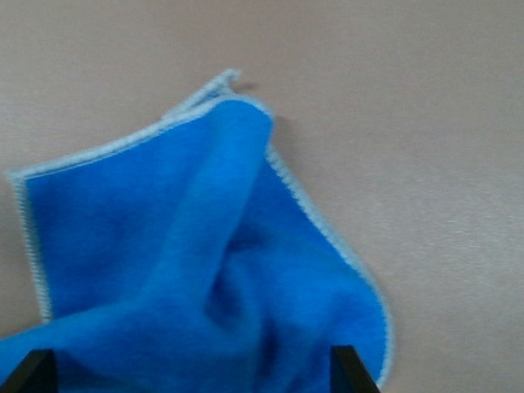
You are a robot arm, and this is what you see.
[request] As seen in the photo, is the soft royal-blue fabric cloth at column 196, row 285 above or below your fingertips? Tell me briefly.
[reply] In the photo, the soft royal-blue fabric cloth at column 196, row 285 is above the fingertips.
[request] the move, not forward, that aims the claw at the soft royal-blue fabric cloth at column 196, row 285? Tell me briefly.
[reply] About 0.1 cm right and 2.5 cm up.
